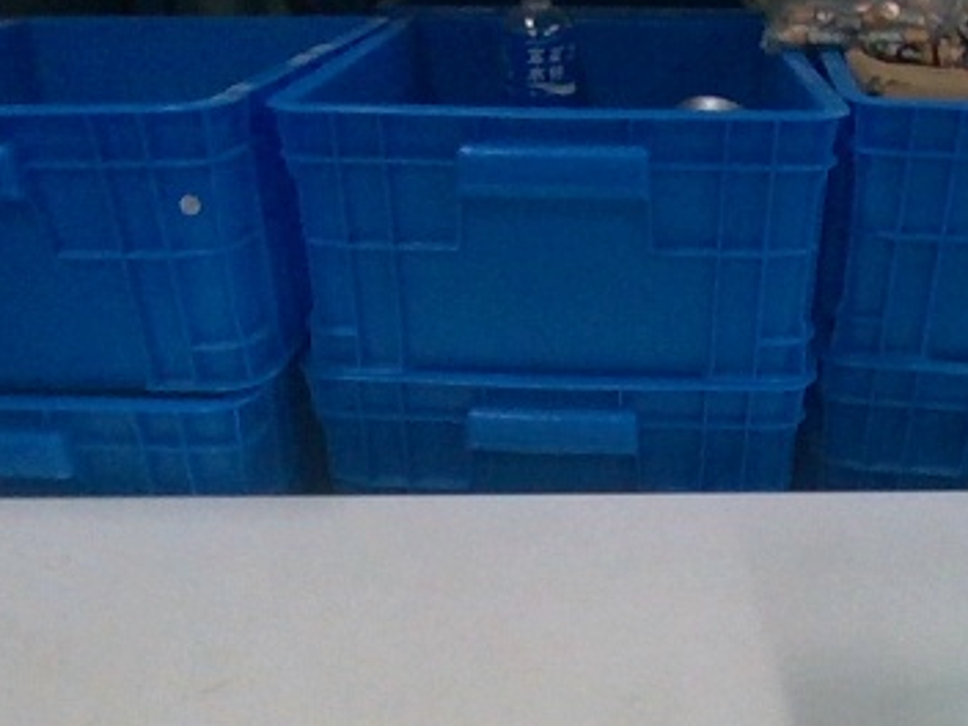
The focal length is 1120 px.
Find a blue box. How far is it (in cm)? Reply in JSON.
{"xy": [620, 229], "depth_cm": 62.5}
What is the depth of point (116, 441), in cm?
64.1
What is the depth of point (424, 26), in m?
0.936
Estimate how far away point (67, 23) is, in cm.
88.0
